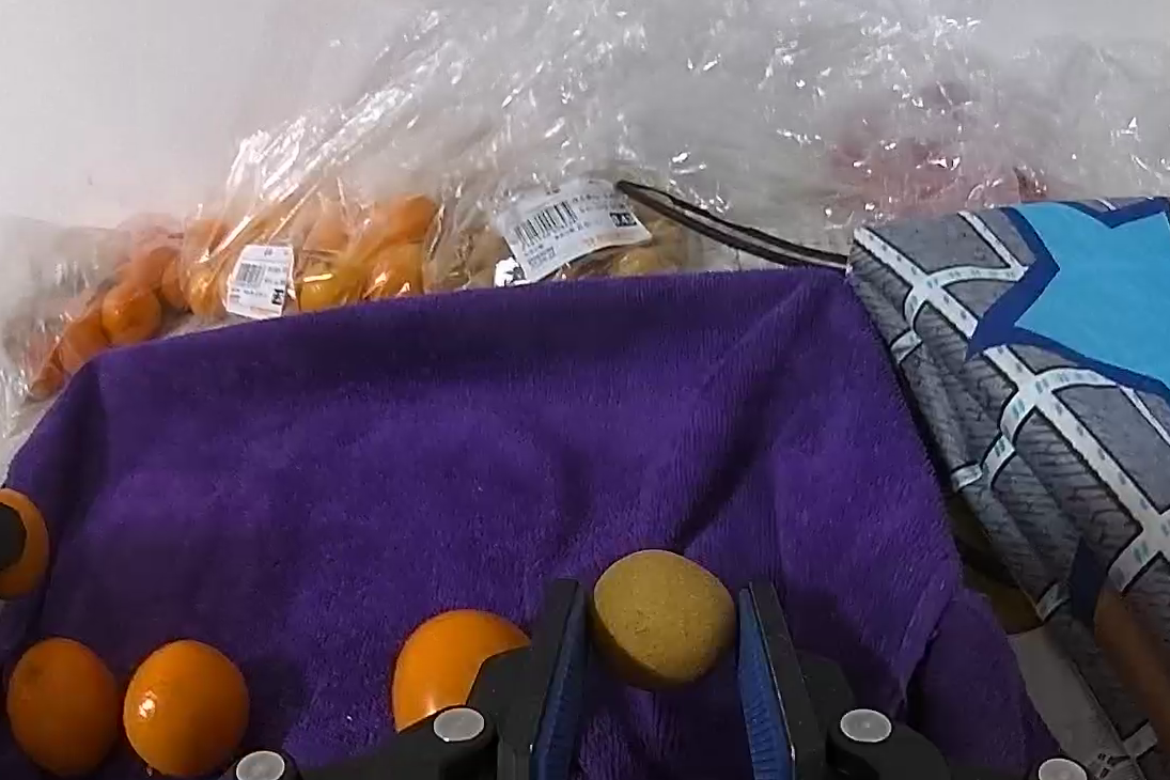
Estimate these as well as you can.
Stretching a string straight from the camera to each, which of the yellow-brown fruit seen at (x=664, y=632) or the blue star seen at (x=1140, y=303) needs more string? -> the blue star
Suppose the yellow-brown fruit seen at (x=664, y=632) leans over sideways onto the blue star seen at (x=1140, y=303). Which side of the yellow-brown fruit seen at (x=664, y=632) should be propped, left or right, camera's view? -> right
